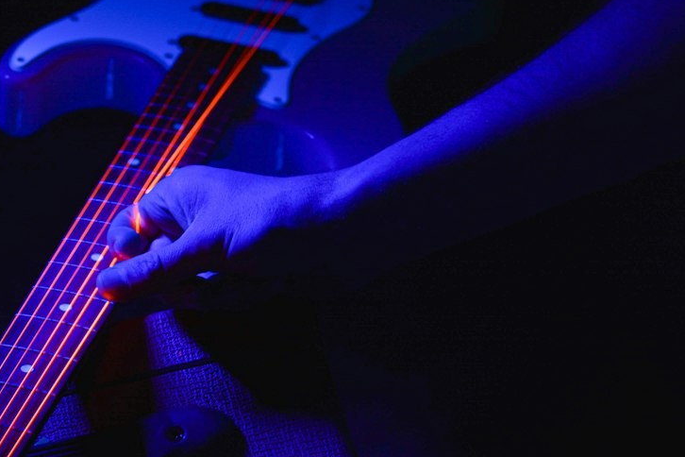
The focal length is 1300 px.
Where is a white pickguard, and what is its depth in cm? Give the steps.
Position in the image: (176, 13)
Edges: (21, 42), (363, 16)
Span in pixels = √((363 - 21)² + (42 - 16)²) = 343 px
Real span ≈ 23.1 cm
Depth = focal length · real span / span in pixels = 1300 · 23.1 / 343 = 87.6 cm
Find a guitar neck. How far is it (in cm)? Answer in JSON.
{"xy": [78, 262], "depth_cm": 72.8}
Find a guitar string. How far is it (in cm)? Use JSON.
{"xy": [163, 170], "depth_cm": 78.6}
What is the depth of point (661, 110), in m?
0.682
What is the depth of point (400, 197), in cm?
69.9
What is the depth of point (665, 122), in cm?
68.7
